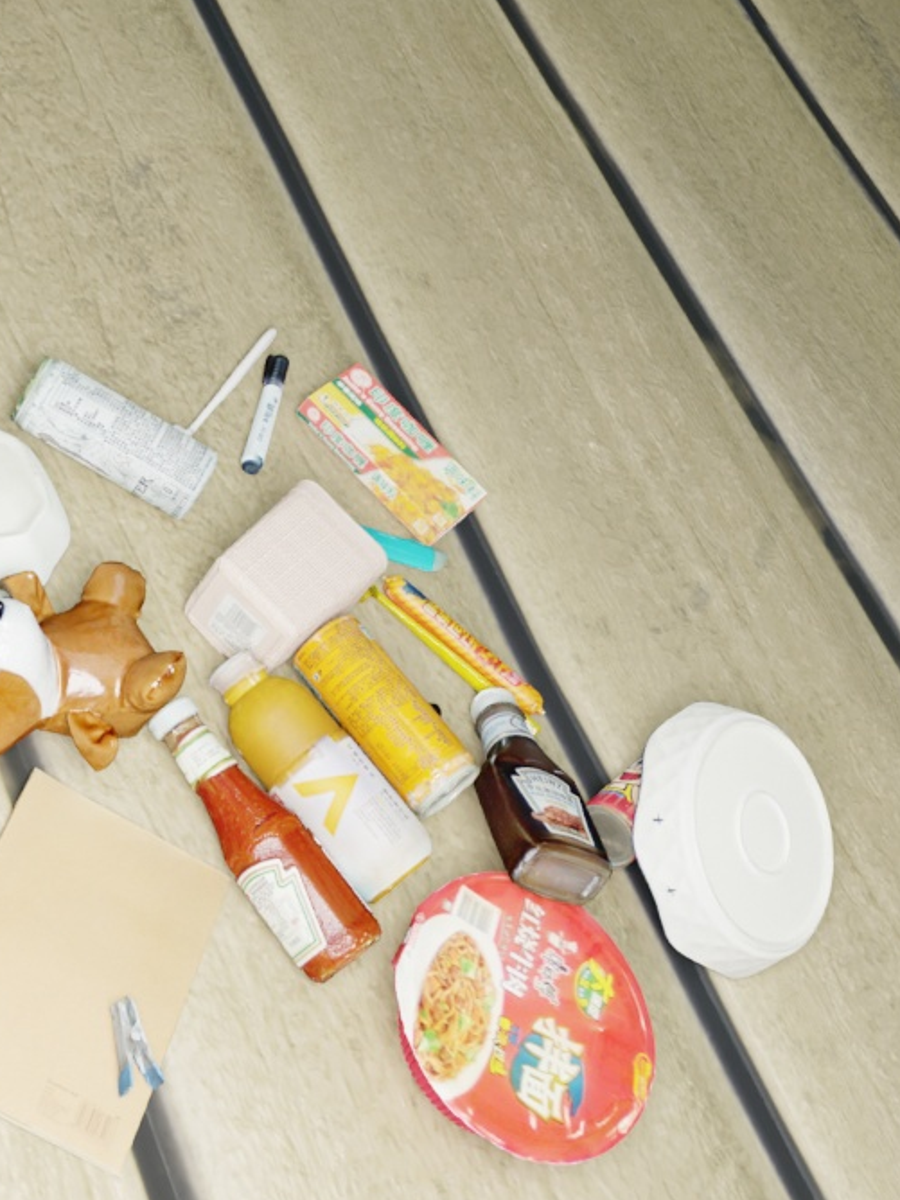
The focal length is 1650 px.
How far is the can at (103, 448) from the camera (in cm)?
120.7
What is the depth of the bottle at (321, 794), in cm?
111.7
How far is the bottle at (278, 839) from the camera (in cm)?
107.7
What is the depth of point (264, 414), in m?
1.311
